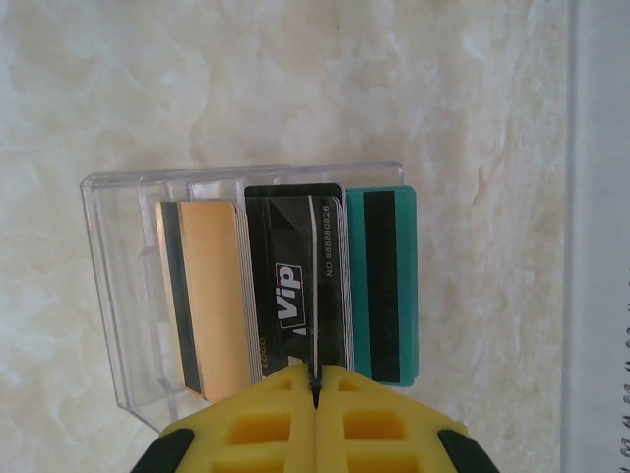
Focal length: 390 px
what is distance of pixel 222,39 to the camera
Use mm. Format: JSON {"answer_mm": 179}
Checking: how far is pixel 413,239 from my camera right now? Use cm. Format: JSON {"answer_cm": 16.0}
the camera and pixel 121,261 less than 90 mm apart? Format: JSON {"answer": false}
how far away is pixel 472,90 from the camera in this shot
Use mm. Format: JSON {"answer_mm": 266}
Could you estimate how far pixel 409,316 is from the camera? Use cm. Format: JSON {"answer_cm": 16.5}
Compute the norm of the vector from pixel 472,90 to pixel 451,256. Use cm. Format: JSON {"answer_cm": 11.6}
